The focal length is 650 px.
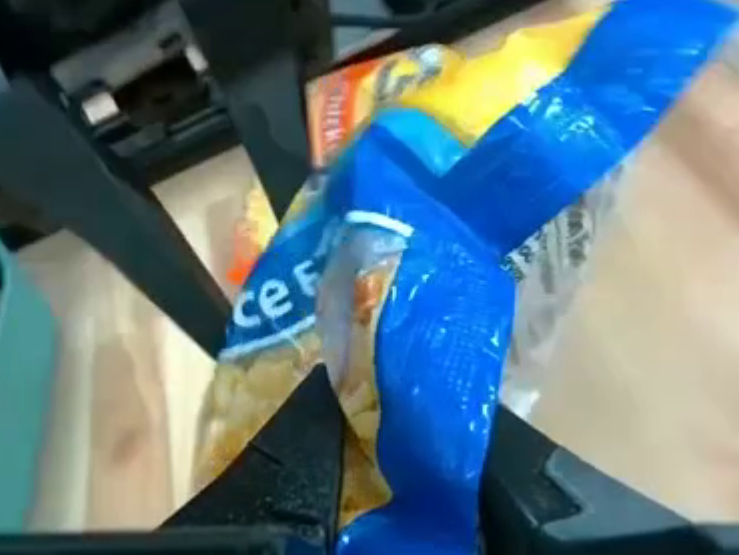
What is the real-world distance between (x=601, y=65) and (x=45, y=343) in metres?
0.311

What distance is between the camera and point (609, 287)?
0.797 ft

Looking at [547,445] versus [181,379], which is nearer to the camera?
[547,445]

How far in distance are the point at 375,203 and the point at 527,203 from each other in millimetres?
19

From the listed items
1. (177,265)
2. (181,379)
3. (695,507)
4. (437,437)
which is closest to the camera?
(437,437)

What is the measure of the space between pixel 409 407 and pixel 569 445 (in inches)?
6.16

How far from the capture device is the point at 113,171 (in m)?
0.116

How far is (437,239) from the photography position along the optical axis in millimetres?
80

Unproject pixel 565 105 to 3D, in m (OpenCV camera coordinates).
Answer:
(0.024, -0.021, 0.083)

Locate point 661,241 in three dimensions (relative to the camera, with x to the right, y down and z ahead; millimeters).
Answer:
(109, -13, 248)

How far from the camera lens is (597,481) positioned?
68mm

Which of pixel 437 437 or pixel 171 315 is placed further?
pixel 171 315

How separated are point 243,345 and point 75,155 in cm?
4.6

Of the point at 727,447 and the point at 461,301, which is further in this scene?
the point at 727,447

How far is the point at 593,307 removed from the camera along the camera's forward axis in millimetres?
239

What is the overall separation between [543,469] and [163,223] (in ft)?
0.275

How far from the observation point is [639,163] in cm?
27.8

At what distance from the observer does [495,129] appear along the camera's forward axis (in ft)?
0.275

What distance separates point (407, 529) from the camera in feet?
0.232

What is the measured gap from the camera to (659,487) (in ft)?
0.630

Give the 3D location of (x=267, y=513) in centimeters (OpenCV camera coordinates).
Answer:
(-1.0, 2.2, 5.9)

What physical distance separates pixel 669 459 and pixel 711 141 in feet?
0.469

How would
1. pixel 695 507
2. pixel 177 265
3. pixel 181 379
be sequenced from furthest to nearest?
1. pixel 181 379
2. pixel 695 507
3. pixel 177 265
